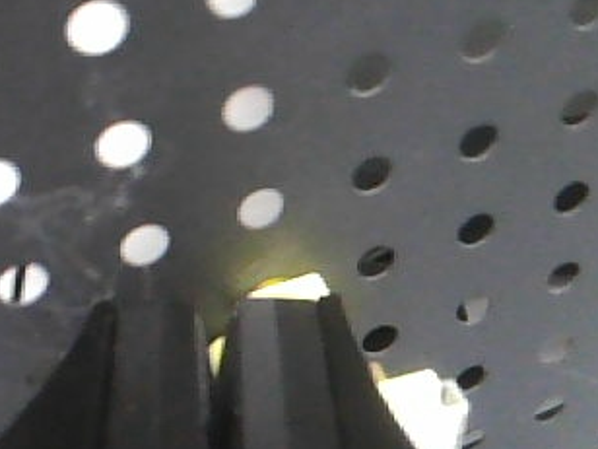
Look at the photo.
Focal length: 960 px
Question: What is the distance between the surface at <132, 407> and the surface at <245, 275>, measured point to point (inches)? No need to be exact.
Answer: The distance is about 2 in.

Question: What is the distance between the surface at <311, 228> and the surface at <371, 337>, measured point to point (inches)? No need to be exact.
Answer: The distance is about 1 in.

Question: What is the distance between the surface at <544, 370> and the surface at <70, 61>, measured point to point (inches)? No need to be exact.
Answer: The distance is about 4 in.

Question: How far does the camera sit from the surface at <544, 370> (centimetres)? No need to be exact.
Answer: It's about 17 cm away.

